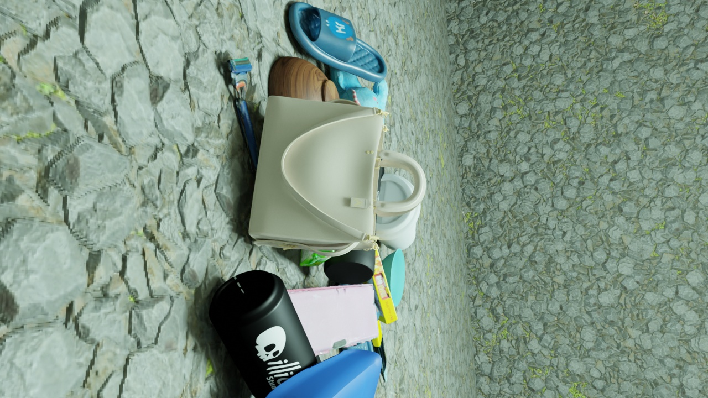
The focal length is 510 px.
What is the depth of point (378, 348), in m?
1.02
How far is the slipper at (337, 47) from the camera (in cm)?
83.6
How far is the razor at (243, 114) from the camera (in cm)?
60.8
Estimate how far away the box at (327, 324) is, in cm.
72.0
